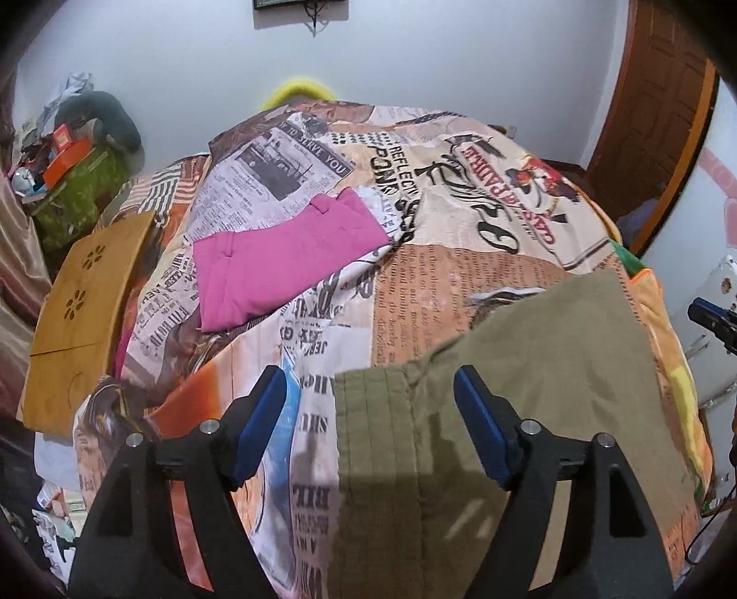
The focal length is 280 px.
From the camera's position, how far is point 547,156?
1.622 m

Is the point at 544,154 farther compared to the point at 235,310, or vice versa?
the point at 544,154

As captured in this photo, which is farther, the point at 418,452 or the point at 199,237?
the point at 199,237

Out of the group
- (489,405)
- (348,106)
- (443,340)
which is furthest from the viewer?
(348,106)

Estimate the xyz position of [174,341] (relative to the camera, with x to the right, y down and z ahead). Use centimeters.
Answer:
(-21.5, 4.9, 25.4)

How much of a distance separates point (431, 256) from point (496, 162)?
11.91 inches

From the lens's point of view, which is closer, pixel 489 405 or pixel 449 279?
pixel 489 405

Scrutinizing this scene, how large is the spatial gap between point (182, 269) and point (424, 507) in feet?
1.364

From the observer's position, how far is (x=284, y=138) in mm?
482

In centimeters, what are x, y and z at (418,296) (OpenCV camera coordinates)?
(5.0, 0.0, 28.9)

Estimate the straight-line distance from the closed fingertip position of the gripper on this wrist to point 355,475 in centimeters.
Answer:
7.9

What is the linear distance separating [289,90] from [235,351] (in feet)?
4.239

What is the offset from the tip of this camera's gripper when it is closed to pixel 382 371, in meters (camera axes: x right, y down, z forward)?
(0.009, 0.021, 0.075)

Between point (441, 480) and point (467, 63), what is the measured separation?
1.665m

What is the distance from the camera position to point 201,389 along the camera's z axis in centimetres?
21.6

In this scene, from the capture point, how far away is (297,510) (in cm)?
15.8

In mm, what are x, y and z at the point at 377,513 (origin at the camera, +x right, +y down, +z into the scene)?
(5, 127, 130)

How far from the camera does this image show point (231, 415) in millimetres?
77

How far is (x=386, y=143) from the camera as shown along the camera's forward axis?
50.5 centimetres

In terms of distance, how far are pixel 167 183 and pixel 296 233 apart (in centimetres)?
61.8

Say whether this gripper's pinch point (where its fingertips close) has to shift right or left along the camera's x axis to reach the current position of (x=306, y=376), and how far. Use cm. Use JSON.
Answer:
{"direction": "left", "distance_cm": 5.5}

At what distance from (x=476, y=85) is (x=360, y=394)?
1.663m

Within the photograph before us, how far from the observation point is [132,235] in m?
0.448

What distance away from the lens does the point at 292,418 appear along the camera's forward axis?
0.221 meters

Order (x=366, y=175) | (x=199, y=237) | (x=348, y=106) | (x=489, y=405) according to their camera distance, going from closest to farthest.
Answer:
1. (x=489, y=405)
2. (x=199, y=237)
3. (x=366, y=175)
4. (x=348, y=106)

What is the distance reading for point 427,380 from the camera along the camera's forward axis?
0.634 feet

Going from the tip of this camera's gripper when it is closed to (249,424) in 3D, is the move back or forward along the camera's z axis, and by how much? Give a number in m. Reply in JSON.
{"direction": "back", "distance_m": 0.056}
